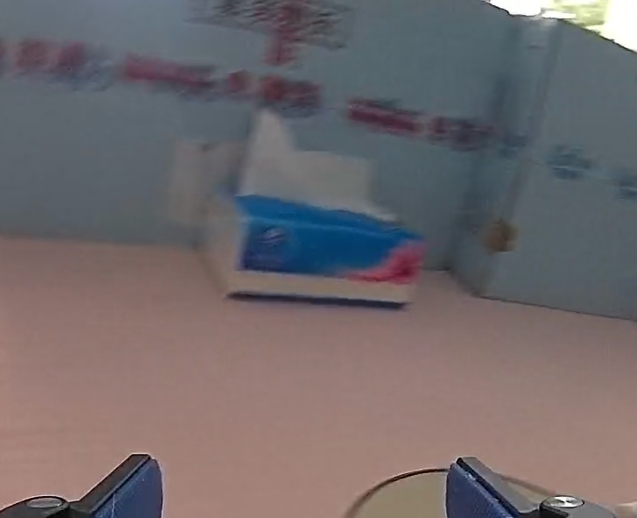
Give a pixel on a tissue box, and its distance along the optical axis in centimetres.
x=315, y=249, 47.4 cm
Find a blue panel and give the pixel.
x=223, y=109
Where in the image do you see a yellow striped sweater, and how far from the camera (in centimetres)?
yellow striped sweater not found
